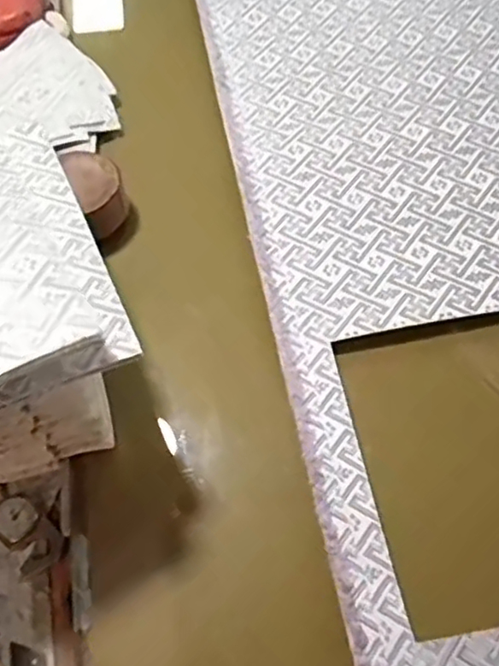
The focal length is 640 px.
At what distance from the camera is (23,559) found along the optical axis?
0.52 meters

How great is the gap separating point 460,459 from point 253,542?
20.8 centimetres

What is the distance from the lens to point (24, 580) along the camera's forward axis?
0.51 meters

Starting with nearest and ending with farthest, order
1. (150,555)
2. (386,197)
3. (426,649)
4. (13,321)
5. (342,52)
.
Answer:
(13,321)
(426,649)
(150,555)
(386,197)
(342,52)

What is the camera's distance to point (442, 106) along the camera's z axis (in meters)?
0.77

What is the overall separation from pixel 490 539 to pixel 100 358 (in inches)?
14.96

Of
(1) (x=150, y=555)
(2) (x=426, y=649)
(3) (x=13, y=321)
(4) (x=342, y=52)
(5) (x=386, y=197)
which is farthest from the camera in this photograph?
(4) (x=342, y=52)

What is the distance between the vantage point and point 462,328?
0.60m

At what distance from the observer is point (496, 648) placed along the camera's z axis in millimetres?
452

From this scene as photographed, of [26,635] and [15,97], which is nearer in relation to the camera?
[26,635]

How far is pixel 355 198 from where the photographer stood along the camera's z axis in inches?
27.31

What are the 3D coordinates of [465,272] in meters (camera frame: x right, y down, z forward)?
(0.214, -0.059, 0.643)

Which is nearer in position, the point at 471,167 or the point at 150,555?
the point at 150,555

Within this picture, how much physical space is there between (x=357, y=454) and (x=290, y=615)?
17.6 centimetres

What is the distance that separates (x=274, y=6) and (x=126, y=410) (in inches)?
23.80

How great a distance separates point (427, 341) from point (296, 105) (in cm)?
34.8

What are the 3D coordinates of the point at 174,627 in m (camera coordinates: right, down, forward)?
(-0.067, 0.264, 0.556)

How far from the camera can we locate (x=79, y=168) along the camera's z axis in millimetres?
677

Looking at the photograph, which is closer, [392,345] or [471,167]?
[392,345]

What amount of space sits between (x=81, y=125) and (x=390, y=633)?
2.018 ft

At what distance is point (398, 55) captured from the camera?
2.710ft

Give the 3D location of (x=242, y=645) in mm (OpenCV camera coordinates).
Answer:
(-7, 286, 566)

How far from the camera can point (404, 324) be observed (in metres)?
0.61
